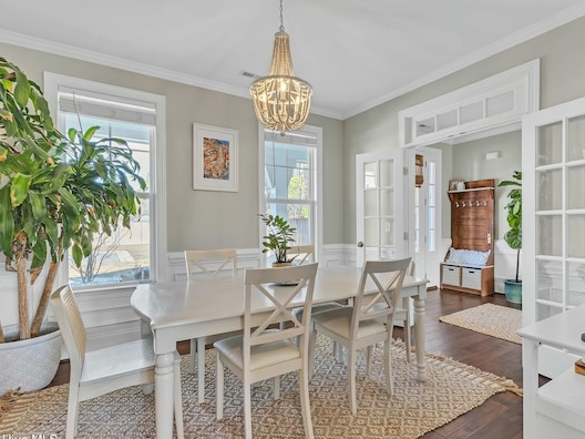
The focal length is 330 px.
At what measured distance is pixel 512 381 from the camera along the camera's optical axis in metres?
2.30

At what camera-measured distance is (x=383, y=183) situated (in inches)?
156

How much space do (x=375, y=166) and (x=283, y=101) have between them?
7.11 ft

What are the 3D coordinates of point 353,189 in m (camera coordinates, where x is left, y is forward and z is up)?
(-0.88, 4.64, 0.43)

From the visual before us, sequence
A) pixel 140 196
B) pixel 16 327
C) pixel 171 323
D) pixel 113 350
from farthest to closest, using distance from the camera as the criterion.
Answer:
1. pixel 140 196
2. pixel 16 327
3. pixel 113 350
4. pixel 171 323

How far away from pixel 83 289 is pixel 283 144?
8.73 feet

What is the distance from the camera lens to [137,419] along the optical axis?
2067mm

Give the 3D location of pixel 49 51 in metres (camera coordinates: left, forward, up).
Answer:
(2.09, 3.03, 1.45)

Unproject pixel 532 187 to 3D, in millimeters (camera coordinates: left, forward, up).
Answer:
(-1900, 2513, 249)

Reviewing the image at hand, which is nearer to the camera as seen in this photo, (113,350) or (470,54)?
(113,350)

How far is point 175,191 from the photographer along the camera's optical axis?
355 centimetres

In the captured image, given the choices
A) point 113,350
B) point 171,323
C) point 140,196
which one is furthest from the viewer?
point 140,196

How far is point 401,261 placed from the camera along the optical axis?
2039mm

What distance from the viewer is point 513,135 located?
5.11 meters

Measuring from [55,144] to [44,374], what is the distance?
1.70m

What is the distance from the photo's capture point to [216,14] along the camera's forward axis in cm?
254

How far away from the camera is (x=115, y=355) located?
6.21 feet

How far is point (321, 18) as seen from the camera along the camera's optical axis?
2540 mm

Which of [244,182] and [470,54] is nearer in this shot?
[470,54]

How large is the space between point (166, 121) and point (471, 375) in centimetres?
362

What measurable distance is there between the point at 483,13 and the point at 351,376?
277cm

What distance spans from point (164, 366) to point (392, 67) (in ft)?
10.6

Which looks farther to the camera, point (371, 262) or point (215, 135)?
point (215, 135)
